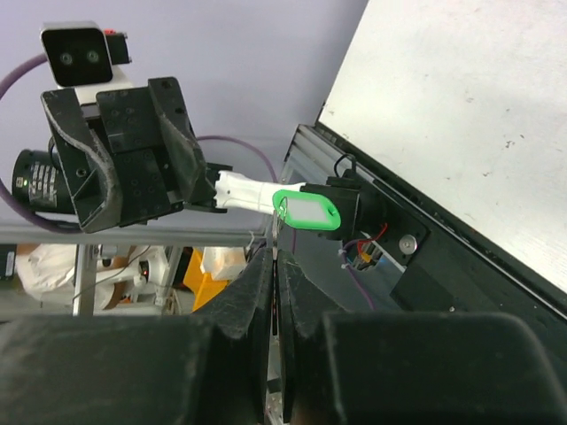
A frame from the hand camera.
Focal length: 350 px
The depth gap between point (258,233) and the farther point (37,294) is 32.0 cm.
Along the camera's viewing axis, point (522,163) is 40.3 cm out.
The z-distance from the camera to point (149,67) is 57.0 cm.
